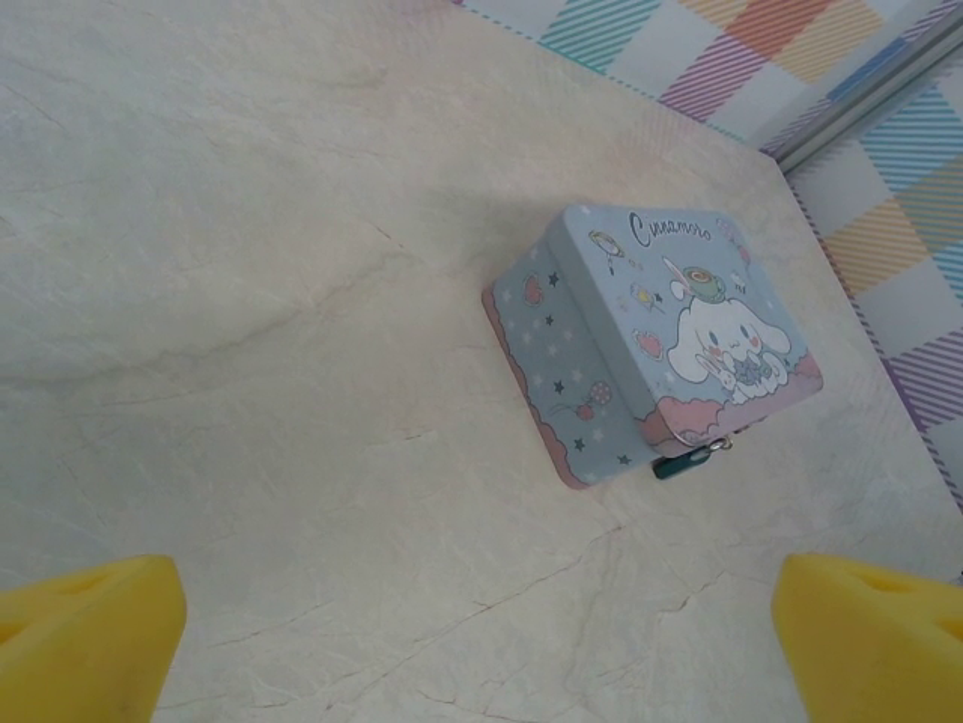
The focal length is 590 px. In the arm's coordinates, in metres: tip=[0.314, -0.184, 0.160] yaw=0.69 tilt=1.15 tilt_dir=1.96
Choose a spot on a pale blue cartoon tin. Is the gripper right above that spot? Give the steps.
Pale blue cartoon tin: at (650, 335)
Where the gripper would land: (236, 680)
Gap right in the picture: about 0.137 m
Gap up in the picture: about 0.142 m
Picture right, in the arm's axes = (cos(yaw), sin(yaw)) = (cos(0.69), sin(0.69)) = (0.771, 0.637)
Picture up, in the arm's axes = (-sin(yaw), cos(yaw)) = (-0.637, 0.771)
Move = gap right * picture right + gap up * picture up = 0.137 * (0.771, 0.637) + 0.142 * (-0.637, 0.771) = (0.015, 0.197) m
New position = tip + move = (0.314, -0.184) + (0.015, 0.197) = (0.329, 0.013) m
Length of the move = sqrt(0.015^2 + 0.197^2) = 0.198 m
Lined up (within 0.02 m)? 0.198 >= 0.02, so no
